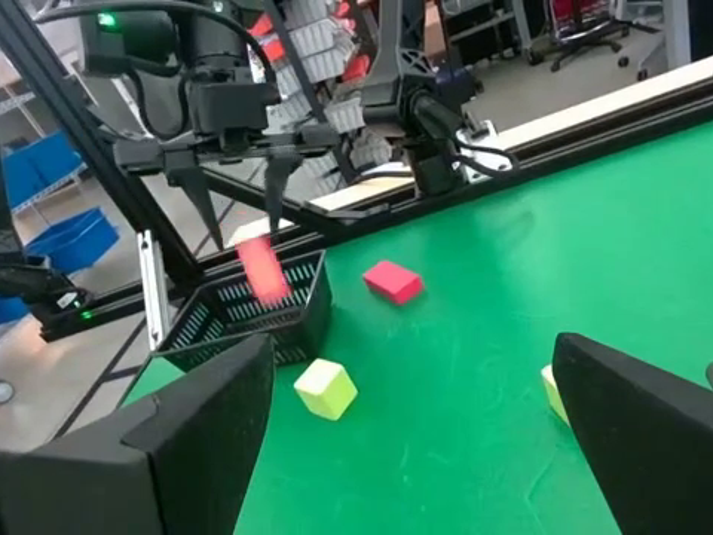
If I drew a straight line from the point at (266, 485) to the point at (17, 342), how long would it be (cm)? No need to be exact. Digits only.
387
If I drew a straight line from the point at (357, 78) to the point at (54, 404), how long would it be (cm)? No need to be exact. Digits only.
240
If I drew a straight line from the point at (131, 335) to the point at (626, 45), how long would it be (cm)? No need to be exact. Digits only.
371
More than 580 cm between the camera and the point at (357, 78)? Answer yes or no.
no
